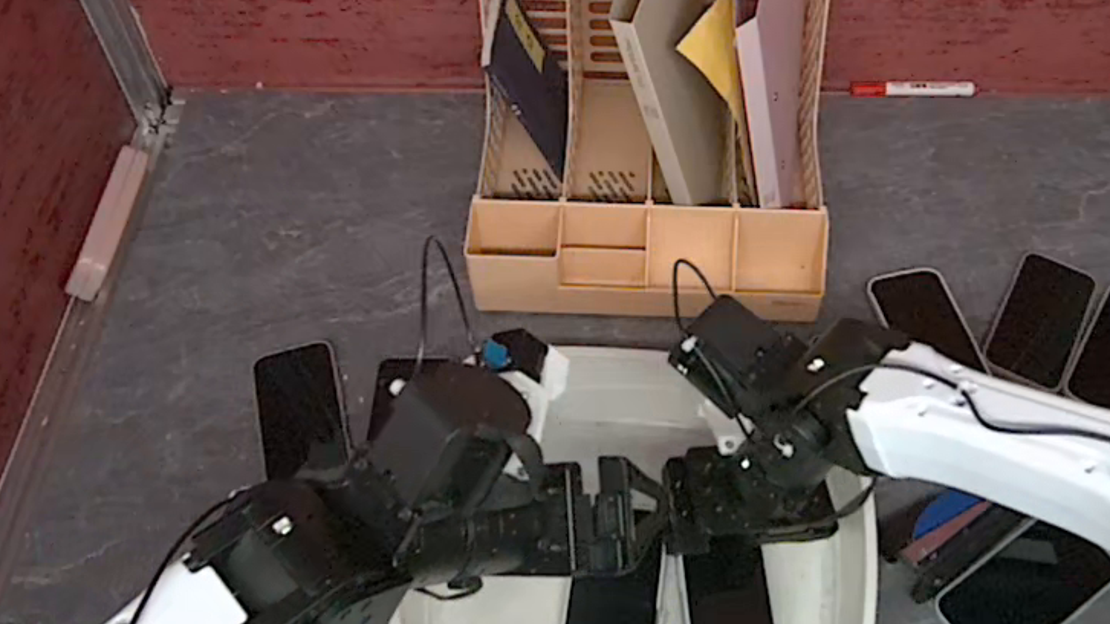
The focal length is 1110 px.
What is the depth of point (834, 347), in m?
0.652
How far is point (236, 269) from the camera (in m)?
1.080
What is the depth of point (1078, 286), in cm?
107.1
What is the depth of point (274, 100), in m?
1.228
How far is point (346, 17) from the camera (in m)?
1.191
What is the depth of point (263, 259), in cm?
109.2
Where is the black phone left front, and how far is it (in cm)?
(301, 387), 99.7 cm
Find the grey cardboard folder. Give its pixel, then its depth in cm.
(696, 120), 102.9 cm
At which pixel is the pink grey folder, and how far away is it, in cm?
(772, 126), 95.9 cm
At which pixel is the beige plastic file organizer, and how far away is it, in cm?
(656, 54), 91.6 cm
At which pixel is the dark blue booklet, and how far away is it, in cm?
(526, 68), 113.8 cm
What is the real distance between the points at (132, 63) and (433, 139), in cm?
34.6
